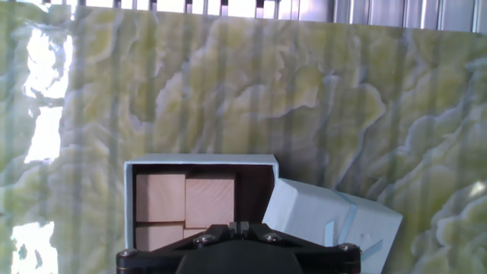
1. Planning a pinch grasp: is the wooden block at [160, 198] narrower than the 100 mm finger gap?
Yes
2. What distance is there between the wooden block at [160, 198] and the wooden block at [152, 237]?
38 mm
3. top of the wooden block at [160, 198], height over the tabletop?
Its top is 70 mm up.
